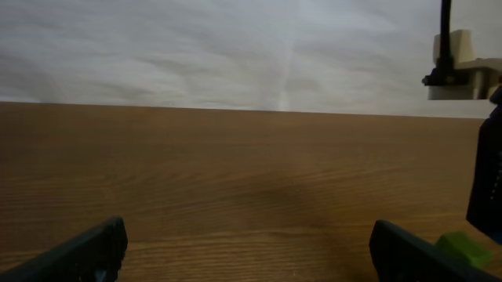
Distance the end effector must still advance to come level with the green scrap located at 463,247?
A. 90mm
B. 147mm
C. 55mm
A
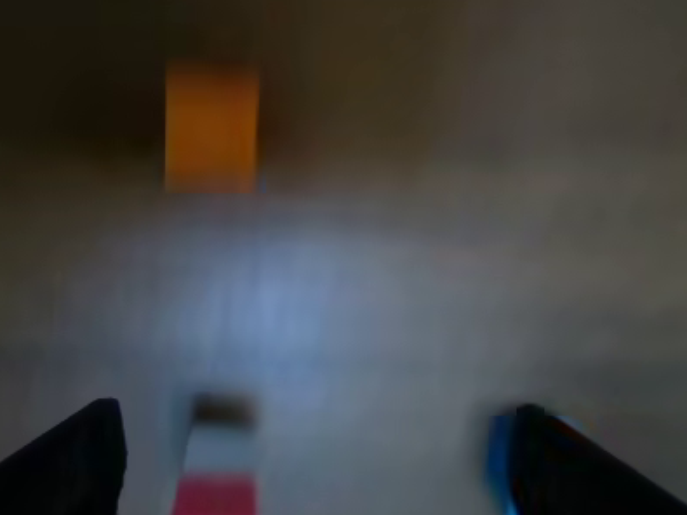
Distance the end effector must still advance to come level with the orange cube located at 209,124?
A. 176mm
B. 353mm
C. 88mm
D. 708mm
C
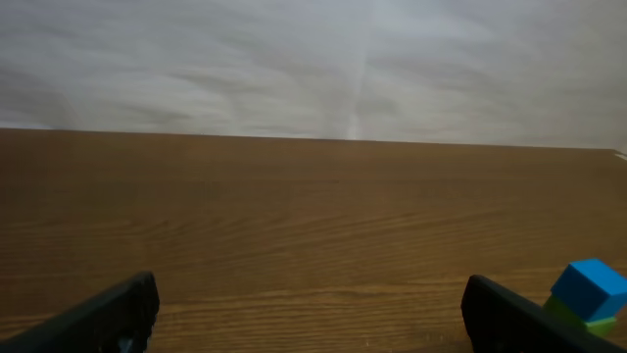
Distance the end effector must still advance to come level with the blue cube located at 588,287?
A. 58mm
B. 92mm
B
